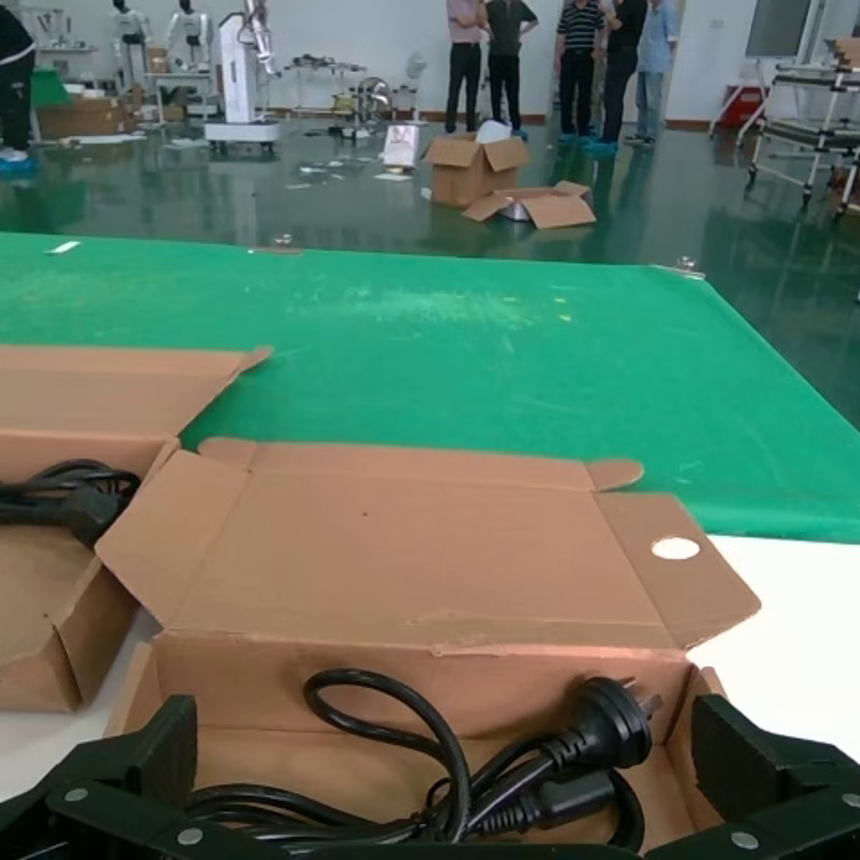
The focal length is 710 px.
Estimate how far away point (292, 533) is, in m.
0.393
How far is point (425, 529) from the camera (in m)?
0.403
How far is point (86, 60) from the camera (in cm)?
576.0
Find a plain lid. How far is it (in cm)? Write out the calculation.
Location: (405, 547)
Opposite edges: (109, 533), (728, 566)
Apparent span = √((728 − 109)² + (566 − 533)²) = 620 px
Actual span ≈ 31.9 cm
Depth = focal length × actual span ÷ apparent span = 710 × 31.9 ÷ 620 = 36.5 cm
